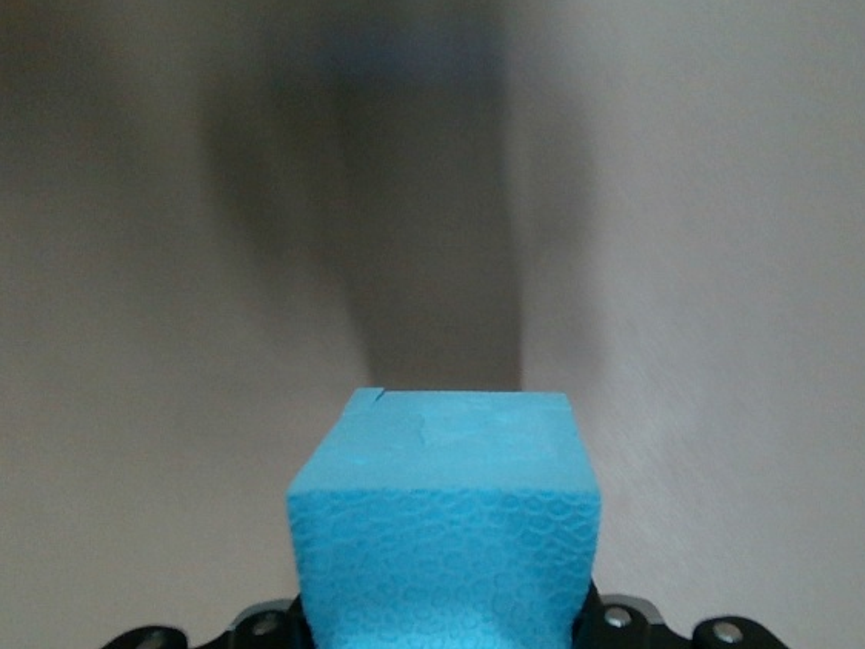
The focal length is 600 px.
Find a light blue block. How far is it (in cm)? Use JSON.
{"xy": [442, 511], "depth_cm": 11.2}
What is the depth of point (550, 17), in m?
0.213
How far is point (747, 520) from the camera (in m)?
0.242
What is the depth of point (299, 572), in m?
0.116
